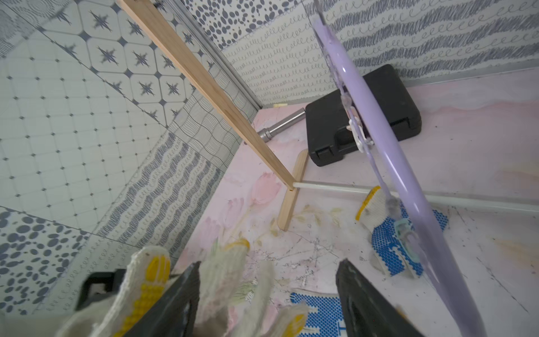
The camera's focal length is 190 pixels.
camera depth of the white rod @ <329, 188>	450 mm.
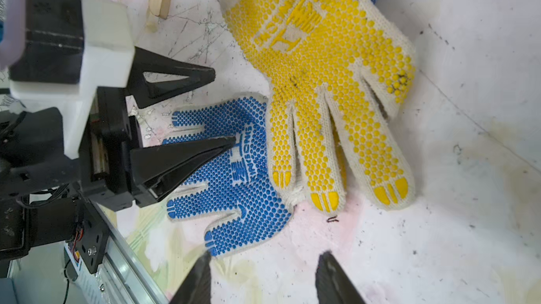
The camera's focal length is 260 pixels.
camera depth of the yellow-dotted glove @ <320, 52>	182 mm.
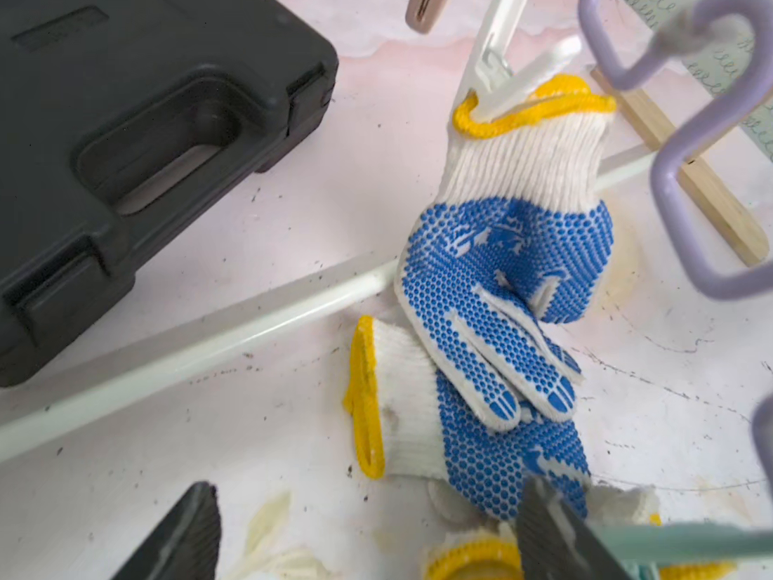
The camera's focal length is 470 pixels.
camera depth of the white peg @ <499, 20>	166 mm.
